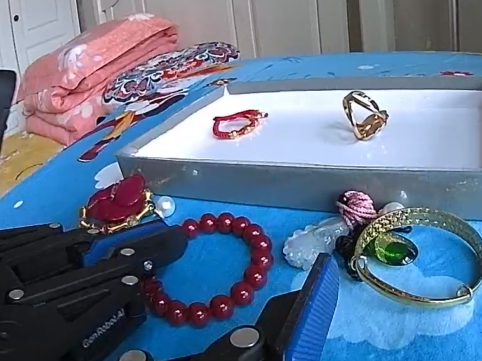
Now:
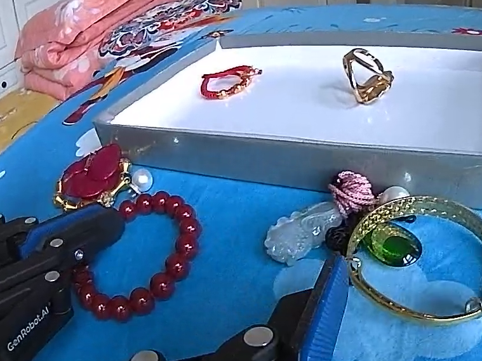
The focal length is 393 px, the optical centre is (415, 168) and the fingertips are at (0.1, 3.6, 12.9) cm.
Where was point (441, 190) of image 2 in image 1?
[432, 204]
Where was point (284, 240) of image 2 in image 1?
[300, 247]
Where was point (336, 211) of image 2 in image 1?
[343, 224]
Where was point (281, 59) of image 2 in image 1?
[285, 103]
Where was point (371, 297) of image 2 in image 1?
[378, 288]
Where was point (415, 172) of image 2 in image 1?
[410, 191]
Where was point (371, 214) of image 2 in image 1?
[374, 224]
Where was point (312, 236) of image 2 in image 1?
[324, 244]
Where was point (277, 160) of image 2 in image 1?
[289, 185]
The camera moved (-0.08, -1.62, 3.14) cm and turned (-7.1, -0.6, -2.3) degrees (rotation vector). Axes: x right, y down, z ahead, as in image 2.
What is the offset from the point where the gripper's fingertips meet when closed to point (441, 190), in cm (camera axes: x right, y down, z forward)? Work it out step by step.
Match in image 1: (432, 204)
Lens distortion: small
Corrected for the turn = (432, 204) rotated by (7.1, 0.6, 2.3) degrees = (436, 156)
Shift in y = 156 - 190 = -34 px
Pixels from centre = 156 - 168 = -12 px
Depth = (focal length * move down - pixels from centre * move ahead) / shift = (393 * (-1.62) - (-12) * 3.14) / (-34) = (-636.66 - (-37.68)) / (-34) = -598.98 / (-34) = 17.6 cm
Right of the camera = (x - centre x) * depth / focal length = (441 - 415) * 17.6 / 393 = 1.2 cm
Down from the camera = (y - centre y) * depth / focal length = (190 - 168) * 17.6 / 393 = 1.0 cm
From the fingertips = (right, down, depth) - fingertips = (1.2, 1.0, 17.6) - (0.1, 3.6, 12.9) = (1.1, -2.6, 4.7) cm
Between the fingers? no
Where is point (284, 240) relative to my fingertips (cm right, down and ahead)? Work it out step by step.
Match in image 1: (300, 247)
Lens distortion: small
Corrected for the turn = (300, 247) rotated by (7.1, 0.6, 2.3) degrees = (304, 193)
Shift in y = 193 - 240 = -47 px
Pixels from centre = 193 - 168 = 25 px
Depth = (focal length * move down - pixels from centre * move ahead) / shift = (393 * (-1.62) - 25 * 3.14) / (-47) = (-636.66 - 78.5) / (-47) = -715.16 / (-47) = 15.2 cm
Right of the camera ~ -5.3 cm
Down from the camera ~ 2.9 cm
From the fingertips = (right, down, depth) - fingertips = (-5.3, 2.9, 15.2) - (0.1, 3.6, 12.9) = (-5.4, -0.7, 2.3) cm
Between the fingers? no
